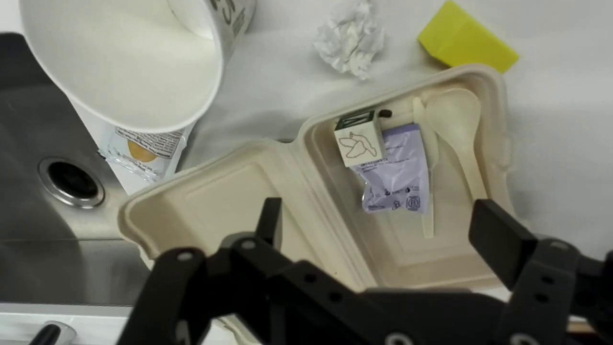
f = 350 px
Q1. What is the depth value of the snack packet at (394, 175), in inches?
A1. 11.3 inches.

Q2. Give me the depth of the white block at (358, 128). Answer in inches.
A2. 9.9 inches.

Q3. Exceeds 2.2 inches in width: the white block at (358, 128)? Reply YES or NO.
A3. NO.

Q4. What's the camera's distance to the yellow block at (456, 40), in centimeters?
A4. 21.6 centimeters.

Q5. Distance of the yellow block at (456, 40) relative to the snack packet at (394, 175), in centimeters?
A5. 11.1 centimeters.

